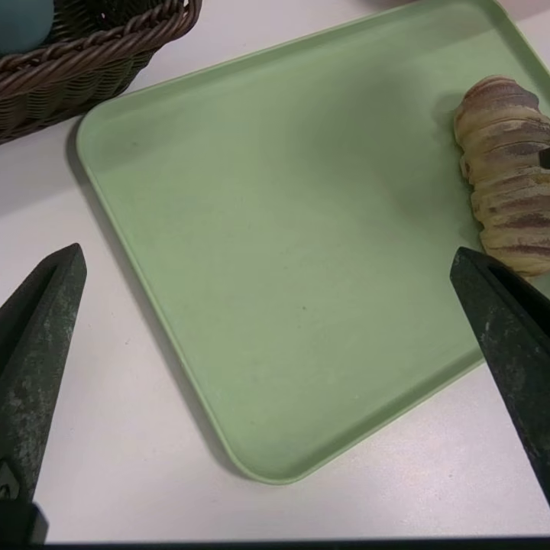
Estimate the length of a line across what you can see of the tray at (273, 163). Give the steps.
Real size ≈ 27.1 cm
Edges: (284, 44), (451, 380)
Size in pixels = sqrt((451 - 284)^2 + (380 - 44)^2) = 375 px
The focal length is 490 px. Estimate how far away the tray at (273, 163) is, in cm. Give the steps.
Depth = focal length * real size / size in pixels = 490 * 27.1 / 375 = 35.4 cm
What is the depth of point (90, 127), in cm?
32.8
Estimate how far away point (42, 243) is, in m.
0.308
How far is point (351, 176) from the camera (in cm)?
35.6
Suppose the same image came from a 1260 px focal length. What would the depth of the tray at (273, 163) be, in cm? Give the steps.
Depth = focal length * real size / size in pixels = 1260 * 27.1 / 375 = 91.1 cm
